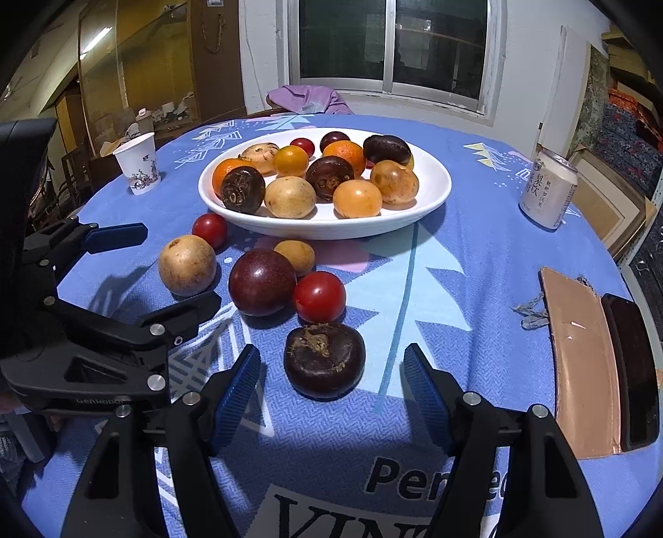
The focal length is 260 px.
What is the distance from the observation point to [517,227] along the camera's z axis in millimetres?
229

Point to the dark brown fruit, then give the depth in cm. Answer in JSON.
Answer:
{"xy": [325, 359], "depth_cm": 11.4}

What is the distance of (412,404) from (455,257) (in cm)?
12.7

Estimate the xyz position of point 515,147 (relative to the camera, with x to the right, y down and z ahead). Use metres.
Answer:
(0.997, -0.740, 0.984)

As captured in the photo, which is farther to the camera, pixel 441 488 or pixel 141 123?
pixel 141 123

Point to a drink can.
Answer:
(547, 188)

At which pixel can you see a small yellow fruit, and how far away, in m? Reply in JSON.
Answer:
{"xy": [296, 256], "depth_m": 0.161}

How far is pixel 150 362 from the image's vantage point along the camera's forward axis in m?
0.08

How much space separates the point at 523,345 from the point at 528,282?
0.07m

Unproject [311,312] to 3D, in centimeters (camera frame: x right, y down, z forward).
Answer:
(-1.2, 1.6, 13.8)

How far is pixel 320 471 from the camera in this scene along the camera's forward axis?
0.10 metres

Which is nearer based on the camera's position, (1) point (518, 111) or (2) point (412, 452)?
(2) point (412, 452)

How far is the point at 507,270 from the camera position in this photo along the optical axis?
0.18m

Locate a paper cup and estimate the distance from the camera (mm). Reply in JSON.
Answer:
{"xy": [139, 163], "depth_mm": 261}

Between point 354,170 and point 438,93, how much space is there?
1331 mm

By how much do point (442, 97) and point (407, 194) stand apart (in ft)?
4.44

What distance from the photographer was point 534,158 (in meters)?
0.97

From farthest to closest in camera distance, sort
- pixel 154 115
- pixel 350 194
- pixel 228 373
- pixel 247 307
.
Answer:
pixel 154 115 > pixel 350 194 > pixel 247 307 > pixel 228 373

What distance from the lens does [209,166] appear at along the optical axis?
23.6cm

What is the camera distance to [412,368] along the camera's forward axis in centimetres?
10.7

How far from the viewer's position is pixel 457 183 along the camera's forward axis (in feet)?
0.95
